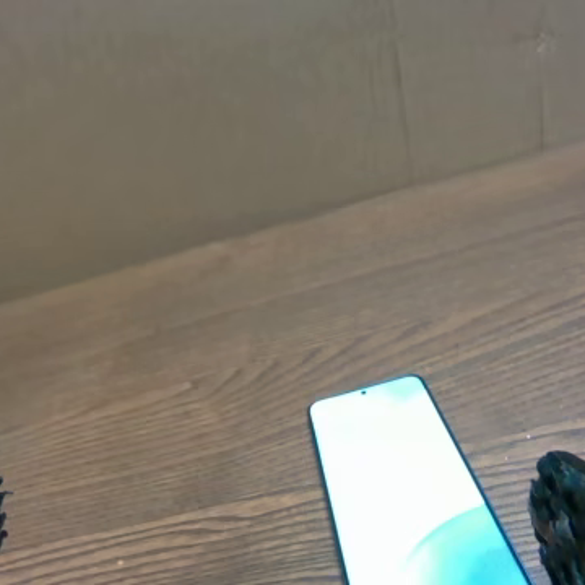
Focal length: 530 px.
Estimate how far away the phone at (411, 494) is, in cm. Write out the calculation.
Actual size ≈ 7.6 cm
Opposite edges: (332, 514), (475, 478)
Size in the image = √((475 - 332)² + (514 - 478)²) = 147 px
Distance = focal length × actual size / size in the image = 530 × 7.6 / 147 = 27.4 cm
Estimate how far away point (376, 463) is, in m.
0.294
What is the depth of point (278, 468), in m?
0.317
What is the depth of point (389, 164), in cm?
60.6
